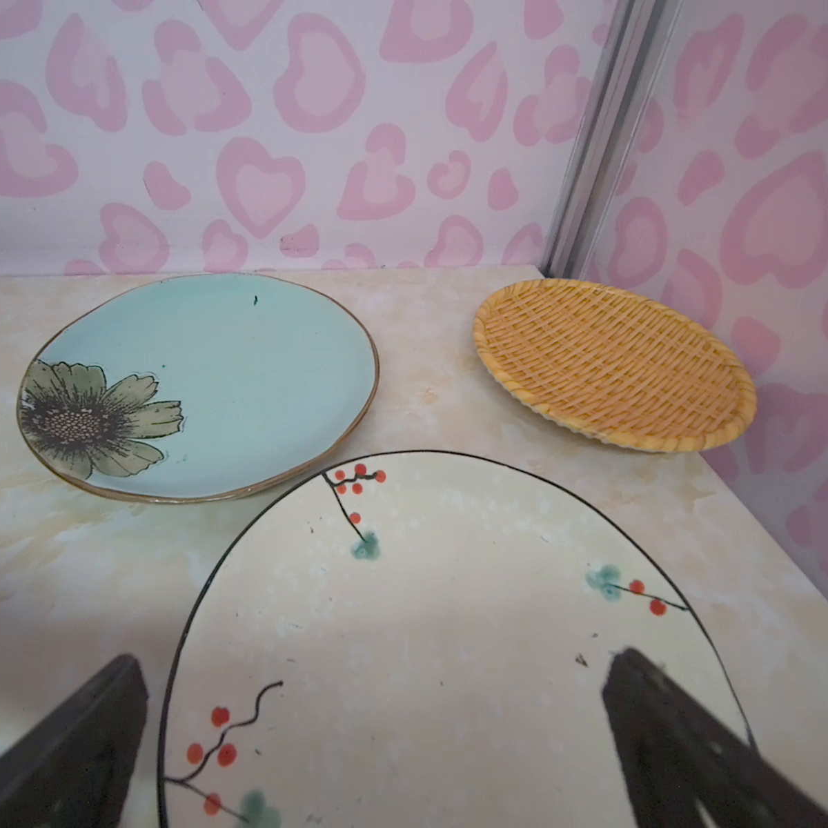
Horizontally in the photo, is the path from the orange woven plate located at [616, 366] to the cream berry-branch plate located at [430, 630] to the right or to the left?
A: left
B: right
Answer:
A
To get the pale blue flowered plate located at [216, 387] over to the orange woven plate located at [616, 366], would it have to go right or left in the image?
A: left
B: right
Answer:
B
Should the cream berry-branch plate located at [430, 630] go down or up in the frame in order to reach the pale blue flowered plate located at [216, 387]?
A: down
B: up
Answer:
B
